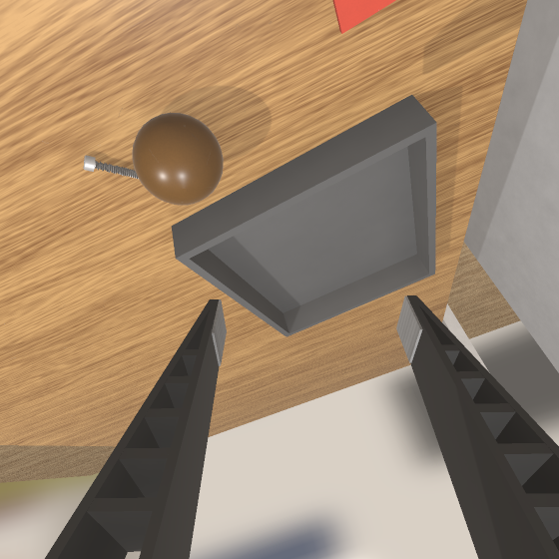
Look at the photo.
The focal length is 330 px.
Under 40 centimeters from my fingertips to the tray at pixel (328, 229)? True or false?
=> true
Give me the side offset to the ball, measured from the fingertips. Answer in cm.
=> left 6.8
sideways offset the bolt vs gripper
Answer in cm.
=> left 12.5
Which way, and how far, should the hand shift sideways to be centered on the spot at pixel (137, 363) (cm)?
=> left 22.6
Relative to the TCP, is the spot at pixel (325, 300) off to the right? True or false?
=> true
